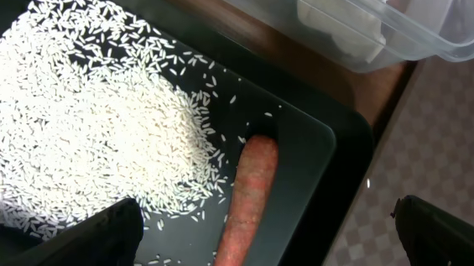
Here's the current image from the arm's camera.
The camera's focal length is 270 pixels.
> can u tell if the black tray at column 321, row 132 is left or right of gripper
right
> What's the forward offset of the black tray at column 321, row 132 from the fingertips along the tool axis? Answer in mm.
124
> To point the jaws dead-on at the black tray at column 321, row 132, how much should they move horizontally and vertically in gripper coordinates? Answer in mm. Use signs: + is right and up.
45, -38
